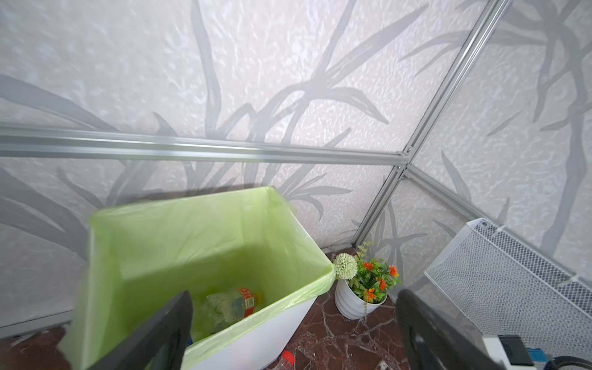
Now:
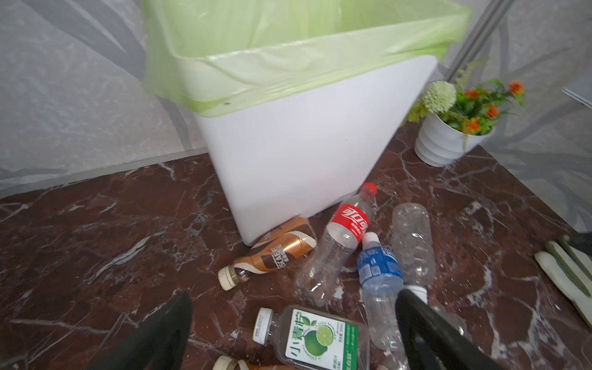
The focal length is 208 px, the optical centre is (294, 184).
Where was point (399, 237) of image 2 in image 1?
out of view
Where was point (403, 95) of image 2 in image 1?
[298, 314]
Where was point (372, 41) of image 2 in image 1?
[258, 318]
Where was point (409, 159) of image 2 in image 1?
[330, 311]
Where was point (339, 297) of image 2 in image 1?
out of view
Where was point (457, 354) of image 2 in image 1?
on the gripper
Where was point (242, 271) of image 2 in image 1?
out of view
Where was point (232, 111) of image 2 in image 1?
out of view
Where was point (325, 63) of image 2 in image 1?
[219, 344]
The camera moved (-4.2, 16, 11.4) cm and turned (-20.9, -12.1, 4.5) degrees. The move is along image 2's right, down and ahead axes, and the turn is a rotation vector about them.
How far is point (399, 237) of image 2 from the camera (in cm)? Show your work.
In image 1: out of view, so can't triangulate
Estimated depth: about 37.0 cm
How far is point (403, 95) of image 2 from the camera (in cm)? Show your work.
In image 1: (298, 314)
Lens distortion: small, but non-square pixels can throw off triangulation
Estimated depth: about 25.0 cm
